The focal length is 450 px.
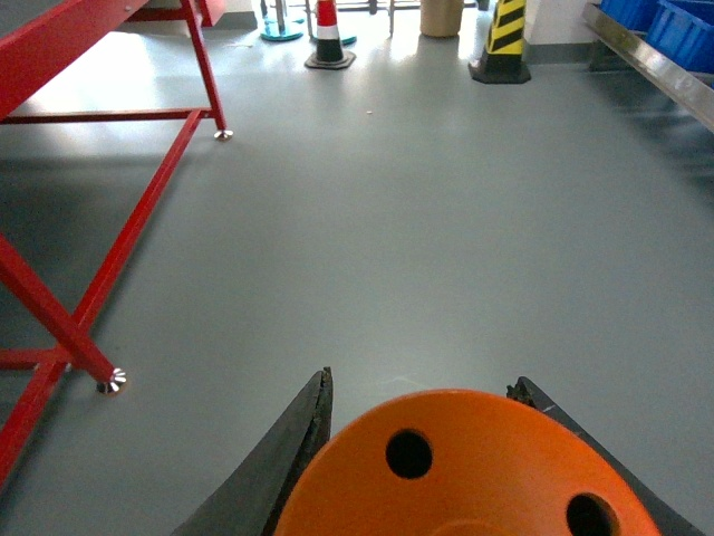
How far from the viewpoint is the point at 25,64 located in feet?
3.000

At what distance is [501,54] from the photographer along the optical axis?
2485mm

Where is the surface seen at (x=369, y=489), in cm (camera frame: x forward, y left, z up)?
(6.9, -0.1, -3.3)

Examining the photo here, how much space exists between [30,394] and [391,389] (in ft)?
2.831

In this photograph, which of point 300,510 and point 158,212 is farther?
point 158,212

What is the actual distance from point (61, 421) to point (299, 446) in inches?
53.83

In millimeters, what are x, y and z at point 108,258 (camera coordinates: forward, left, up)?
(1372, 794, 57)

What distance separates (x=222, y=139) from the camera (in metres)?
2.136

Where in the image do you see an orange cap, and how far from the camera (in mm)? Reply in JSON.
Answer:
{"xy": [462, 470], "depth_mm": 66}

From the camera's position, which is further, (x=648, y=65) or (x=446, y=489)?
(x=648, y=65)

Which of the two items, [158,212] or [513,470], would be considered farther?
[158,212]

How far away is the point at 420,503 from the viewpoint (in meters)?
0.067

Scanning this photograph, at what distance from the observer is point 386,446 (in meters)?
0.071

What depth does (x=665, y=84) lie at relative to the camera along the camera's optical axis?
182.4 cm

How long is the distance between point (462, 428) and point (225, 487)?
44 millimetres

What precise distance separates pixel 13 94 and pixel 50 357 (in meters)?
0.612

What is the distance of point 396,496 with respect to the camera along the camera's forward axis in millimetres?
68

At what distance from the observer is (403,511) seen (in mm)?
67
